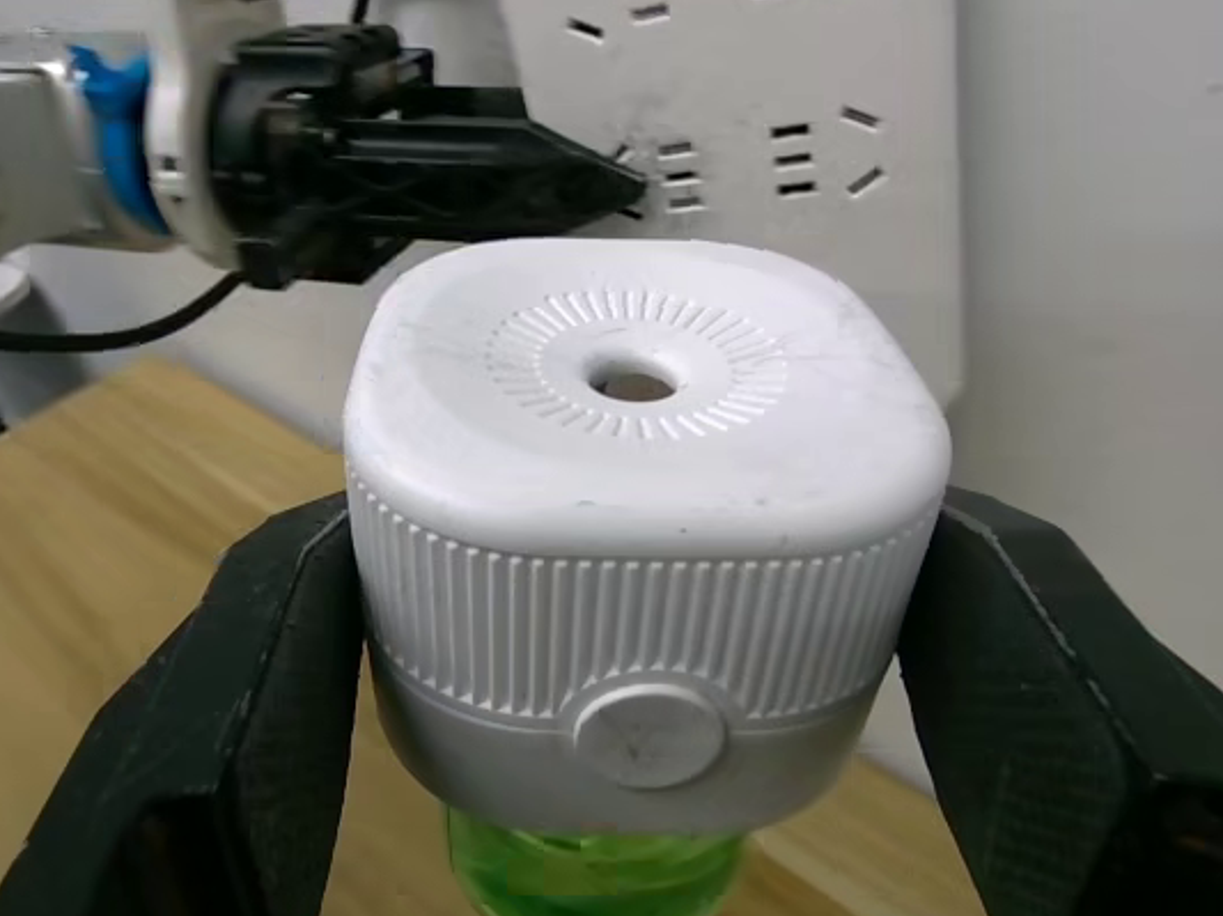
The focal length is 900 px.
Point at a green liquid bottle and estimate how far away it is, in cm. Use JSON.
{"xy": [590, 887], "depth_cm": 9.8}
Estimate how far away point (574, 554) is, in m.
0.069
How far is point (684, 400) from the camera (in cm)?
8.6
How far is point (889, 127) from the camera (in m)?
0.187
